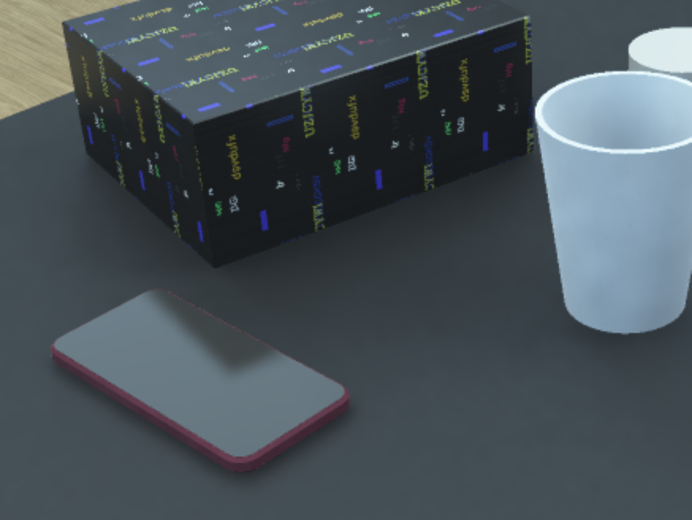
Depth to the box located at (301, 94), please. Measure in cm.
82.5 cm

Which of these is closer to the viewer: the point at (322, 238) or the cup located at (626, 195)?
the cup located at (626, 195)

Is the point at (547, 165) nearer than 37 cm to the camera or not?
nope

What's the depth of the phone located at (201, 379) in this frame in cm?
74.4 cm

